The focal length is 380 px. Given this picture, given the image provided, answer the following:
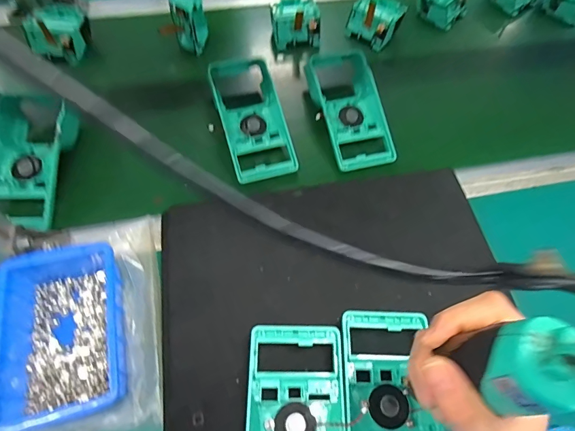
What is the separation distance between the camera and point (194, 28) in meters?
0.572

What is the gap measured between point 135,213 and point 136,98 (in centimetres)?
17.4

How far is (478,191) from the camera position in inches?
19.17

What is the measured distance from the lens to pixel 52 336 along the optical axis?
37.2 centimetres

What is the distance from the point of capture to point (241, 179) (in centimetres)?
47.4

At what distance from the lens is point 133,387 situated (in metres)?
0.352

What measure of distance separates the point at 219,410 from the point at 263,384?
0.152 ft

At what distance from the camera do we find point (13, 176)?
1.487ft

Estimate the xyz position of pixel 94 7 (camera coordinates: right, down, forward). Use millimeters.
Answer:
(-326, -353, 651)

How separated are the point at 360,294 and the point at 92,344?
0.874ft

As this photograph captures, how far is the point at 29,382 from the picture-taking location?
1.133ft

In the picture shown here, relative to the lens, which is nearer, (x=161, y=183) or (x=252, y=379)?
(x=252, y=379)

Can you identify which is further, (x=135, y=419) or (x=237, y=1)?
(x=237, y=1)

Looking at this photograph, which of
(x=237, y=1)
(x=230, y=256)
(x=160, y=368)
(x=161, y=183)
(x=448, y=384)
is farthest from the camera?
(x=237, y=1)

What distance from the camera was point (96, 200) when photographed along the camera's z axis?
18.12 inches

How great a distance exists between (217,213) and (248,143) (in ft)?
0.398

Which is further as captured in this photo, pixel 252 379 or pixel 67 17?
pixel 67 17

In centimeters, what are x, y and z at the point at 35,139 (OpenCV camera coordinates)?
(-34.0, -10.2, 52.0)

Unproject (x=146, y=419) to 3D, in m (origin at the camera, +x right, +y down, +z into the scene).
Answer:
(-0.124, 0.180, 0.337)

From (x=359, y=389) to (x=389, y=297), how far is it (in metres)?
0.096

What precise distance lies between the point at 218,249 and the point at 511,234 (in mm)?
366

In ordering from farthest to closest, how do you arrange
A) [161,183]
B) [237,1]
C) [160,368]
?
[237,1] → [161,183] → [160,368]

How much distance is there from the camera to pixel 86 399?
0.340 m
